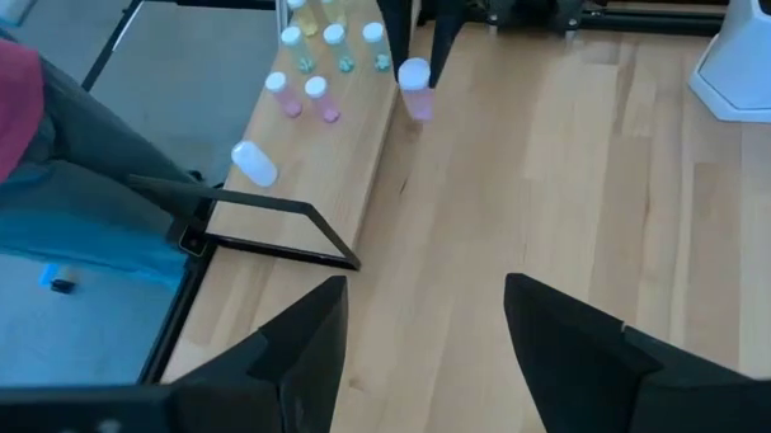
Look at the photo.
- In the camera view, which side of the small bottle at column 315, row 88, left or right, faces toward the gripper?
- Right.
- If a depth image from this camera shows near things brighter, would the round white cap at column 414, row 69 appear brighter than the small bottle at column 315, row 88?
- Yes.
